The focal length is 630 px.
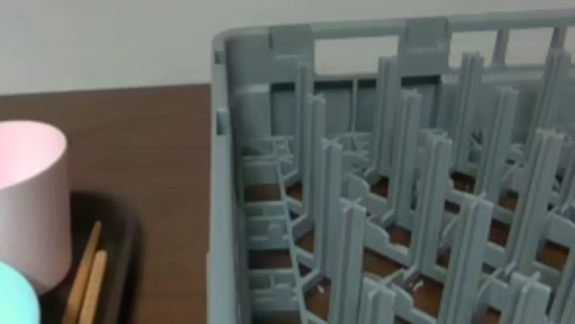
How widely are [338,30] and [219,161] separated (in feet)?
0.693

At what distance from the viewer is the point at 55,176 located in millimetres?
327

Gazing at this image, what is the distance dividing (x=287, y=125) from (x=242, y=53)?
65 mm

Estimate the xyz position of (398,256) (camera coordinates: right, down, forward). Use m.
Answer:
(0.062, 0.054, 0.374)

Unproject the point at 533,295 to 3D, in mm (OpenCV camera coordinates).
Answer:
(84, 46, 233)

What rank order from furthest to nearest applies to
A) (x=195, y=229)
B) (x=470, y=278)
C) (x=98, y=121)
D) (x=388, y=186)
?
(x=98, y=121) → (x=388, y=186) → (x=195, y=229) → (x=470, y=278)

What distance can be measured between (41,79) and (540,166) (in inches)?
18.29

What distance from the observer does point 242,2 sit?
0.588 m

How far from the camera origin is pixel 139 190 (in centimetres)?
45.1

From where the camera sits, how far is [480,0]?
61.1 centimetres

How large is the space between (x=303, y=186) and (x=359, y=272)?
15.6cm

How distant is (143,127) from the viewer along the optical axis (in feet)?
1.757

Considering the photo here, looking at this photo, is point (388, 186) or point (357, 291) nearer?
point (357, 291)

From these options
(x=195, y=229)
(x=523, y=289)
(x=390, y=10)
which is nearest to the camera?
(x=523, y=289)

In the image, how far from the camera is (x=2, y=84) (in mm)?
601

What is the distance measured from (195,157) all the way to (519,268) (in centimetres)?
24.6

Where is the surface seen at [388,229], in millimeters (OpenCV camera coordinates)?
(63, 43, 419)

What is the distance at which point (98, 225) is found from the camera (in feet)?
1.318

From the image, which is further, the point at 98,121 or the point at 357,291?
the point at 98,121

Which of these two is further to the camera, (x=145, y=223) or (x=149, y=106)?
(x=149, y=106)

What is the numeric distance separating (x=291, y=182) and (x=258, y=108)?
0.208 ft

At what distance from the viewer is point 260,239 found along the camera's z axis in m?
0.384

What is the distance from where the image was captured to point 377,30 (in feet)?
1.527
